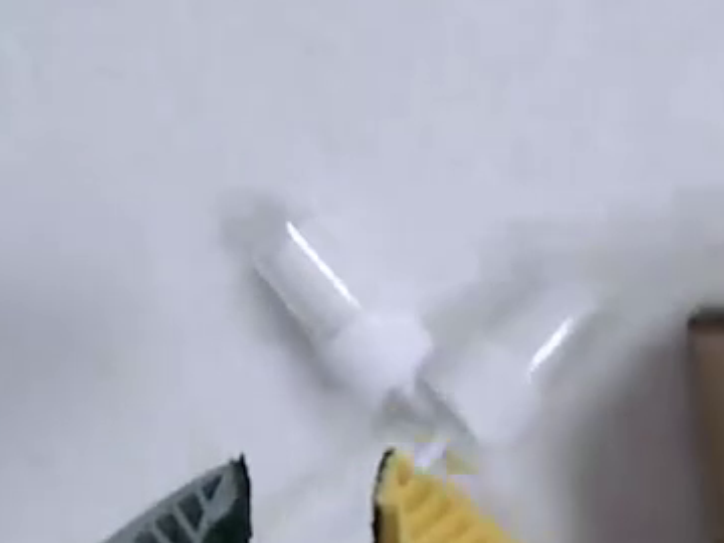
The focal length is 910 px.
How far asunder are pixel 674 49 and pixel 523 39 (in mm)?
35

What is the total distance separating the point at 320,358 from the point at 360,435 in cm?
2.1

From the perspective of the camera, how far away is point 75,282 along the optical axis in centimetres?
23.2

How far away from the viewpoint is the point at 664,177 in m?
0.22

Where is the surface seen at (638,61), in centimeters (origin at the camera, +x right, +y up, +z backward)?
(6.5, 4.9, -22.3)

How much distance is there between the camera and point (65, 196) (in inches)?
9.22

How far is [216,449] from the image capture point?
0.738 ft

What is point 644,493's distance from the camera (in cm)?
21.5

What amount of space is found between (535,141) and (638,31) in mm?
34

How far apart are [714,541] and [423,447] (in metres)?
0.07

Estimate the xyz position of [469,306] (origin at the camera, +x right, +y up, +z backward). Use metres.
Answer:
(0.026, -0.009, -0.219)

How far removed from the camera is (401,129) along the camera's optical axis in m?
0.23

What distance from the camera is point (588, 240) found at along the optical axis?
221 mm

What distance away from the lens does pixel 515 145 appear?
22.4 cm

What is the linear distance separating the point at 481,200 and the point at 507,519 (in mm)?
78

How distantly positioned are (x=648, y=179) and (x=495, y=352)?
57mm

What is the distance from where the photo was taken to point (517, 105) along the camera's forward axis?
22.5 cm

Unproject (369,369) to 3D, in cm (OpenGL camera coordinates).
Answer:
(0.2, -2.3, -21.2)
